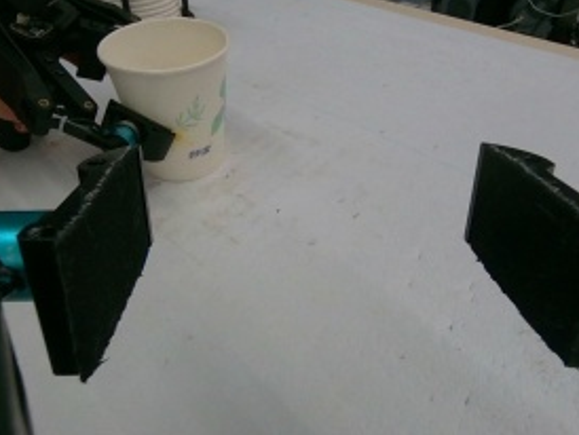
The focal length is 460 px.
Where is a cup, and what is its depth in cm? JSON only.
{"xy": [161, 55], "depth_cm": 29.3}
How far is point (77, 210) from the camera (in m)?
0.08
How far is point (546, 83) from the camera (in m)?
0.36
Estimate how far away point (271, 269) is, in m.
0.23
